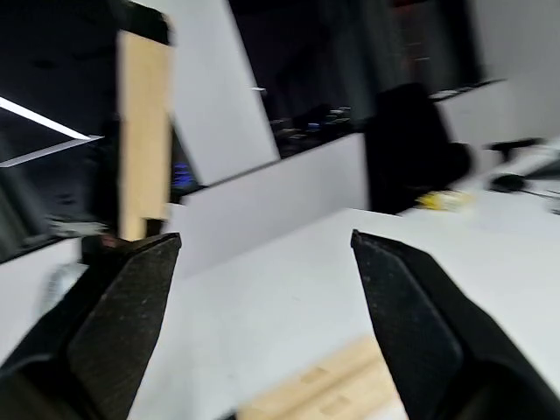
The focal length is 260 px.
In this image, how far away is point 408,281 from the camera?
2.59 inches

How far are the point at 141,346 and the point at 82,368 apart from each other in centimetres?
2.2

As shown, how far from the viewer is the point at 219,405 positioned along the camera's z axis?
36.1 centimetres

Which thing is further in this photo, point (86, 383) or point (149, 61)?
point (149, 61)

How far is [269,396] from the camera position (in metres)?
0.324

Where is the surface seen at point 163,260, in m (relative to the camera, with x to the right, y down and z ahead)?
(-0.036, 0.012, 0.088)

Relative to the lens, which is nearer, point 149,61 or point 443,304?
point 443,304

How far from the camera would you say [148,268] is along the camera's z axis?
0.079 meters

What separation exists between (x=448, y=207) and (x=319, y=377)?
0.562 meters

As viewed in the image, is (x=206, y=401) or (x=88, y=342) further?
(x=206, y=401)

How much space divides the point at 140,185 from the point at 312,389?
29.3 centimetres

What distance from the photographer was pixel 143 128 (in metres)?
0.161

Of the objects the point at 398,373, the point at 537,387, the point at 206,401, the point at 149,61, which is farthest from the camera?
the point at 206,401

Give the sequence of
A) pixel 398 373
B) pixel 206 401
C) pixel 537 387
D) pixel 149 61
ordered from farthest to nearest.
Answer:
pixel 206 401, pixel 149 61, pixel 398 373, pixel 537 387

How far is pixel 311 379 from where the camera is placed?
0.327 meters

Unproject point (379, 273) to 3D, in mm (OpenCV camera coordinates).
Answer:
(33, 15, 81)

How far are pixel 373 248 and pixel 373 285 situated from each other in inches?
0.48

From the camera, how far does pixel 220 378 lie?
406 millimetres

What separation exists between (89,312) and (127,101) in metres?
0.138

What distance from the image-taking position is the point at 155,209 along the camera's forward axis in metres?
0.177

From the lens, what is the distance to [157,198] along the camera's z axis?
176 millimetres

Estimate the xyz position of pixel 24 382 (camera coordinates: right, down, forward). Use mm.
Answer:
(-42, 27, 44)
